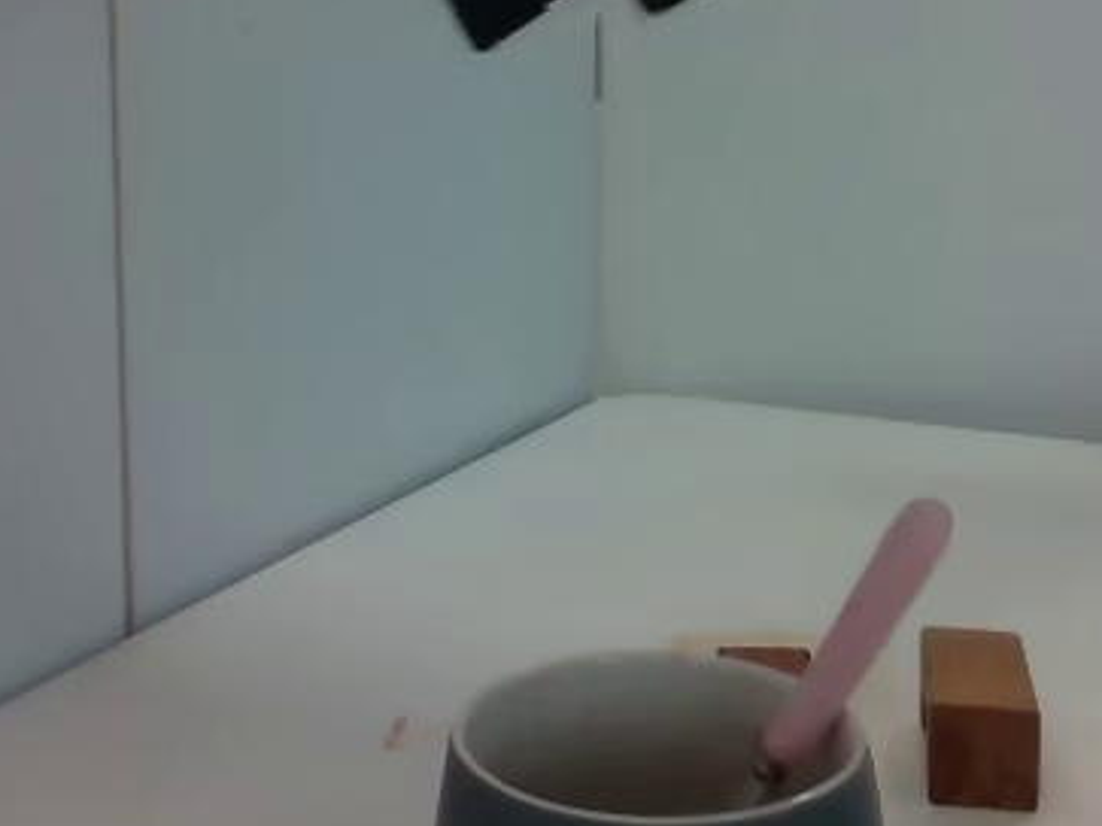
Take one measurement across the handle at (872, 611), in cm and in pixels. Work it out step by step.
Real size: about 6.7 cm
Endpoints: (766, 786), (938, 503)
Apparent size = sqrt((938 - 766)^2 + (786 - 503)^2) = 331 px
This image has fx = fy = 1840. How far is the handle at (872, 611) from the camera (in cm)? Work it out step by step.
Distance from the camera = focal length * real size / apparent size = 1840 * 6.7 / 331 = 37.2 cm
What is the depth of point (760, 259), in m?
1.043
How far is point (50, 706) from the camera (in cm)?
62.5
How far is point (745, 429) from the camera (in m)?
0.988
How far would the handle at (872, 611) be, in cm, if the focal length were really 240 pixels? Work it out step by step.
Distance from the camera = focal length * real size / apparent size = 240 * 6.7 / 331 = 4.9 cm
